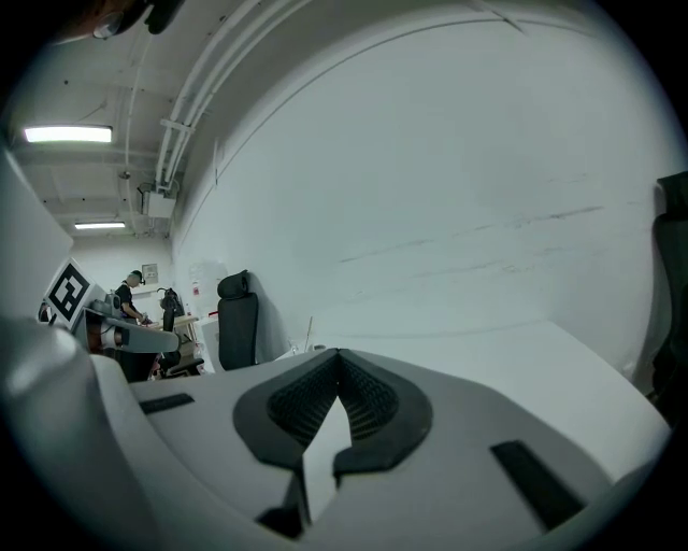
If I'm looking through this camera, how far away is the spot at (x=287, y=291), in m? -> Close to 0.812 m.
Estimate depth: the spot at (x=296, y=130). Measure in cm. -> Depth: 69.8 cm.
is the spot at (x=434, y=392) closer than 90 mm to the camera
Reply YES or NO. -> YES.
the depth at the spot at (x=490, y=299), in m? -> 0.385 m, roughly.
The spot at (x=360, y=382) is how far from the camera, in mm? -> Maybe 75 mm.
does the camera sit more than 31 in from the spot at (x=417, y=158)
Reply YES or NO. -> NO.
